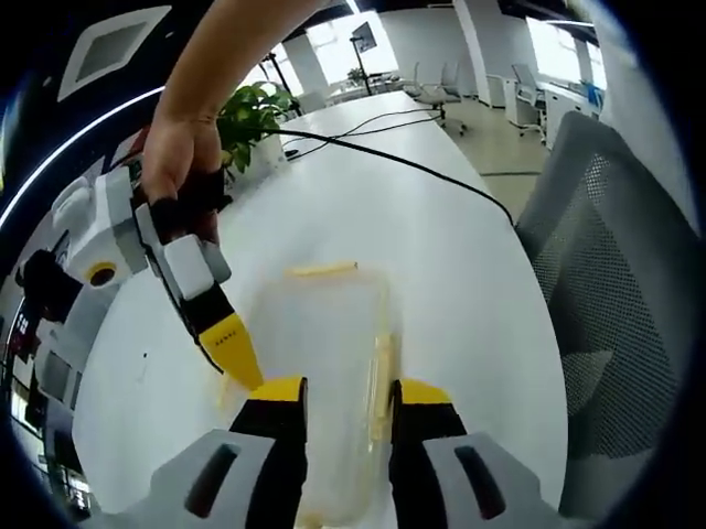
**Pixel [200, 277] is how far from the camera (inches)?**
About 4.1 inches

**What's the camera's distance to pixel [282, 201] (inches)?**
About 18.3 inches

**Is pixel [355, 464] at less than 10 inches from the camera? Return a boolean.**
True

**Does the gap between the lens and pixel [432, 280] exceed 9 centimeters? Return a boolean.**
True

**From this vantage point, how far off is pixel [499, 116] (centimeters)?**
About 253.0 centimeters

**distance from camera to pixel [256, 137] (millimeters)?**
About 537 millimeters

